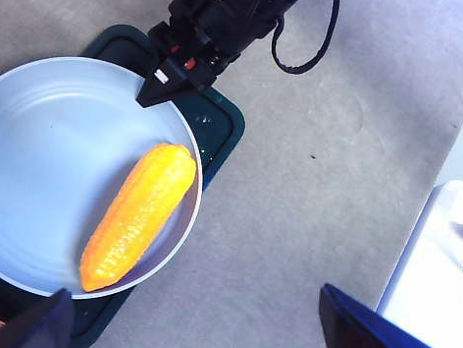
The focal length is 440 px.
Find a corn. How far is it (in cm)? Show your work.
Position in the image: (139, 216)
Edge pixels: (84, 290), (182, 147)
Size in pixels = sqrt((182 - 84)^2 + (290 - 147)^2) = 173 px
True size: about 13.8 cm
Depth = focal length * true size / size in pixels = 440 * 13.8 / 173 = 35.1 cm
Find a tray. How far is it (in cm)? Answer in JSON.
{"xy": [215, 123], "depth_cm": 43.3}
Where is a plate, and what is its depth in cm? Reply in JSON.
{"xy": [34, 170], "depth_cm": 37.9}
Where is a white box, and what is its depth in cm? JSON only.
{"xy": [455, 280], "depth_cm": 45.3}
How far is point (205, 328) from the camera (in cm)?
38.2
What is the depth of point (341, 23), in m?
0.505
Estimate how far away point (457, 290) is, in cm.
45.0
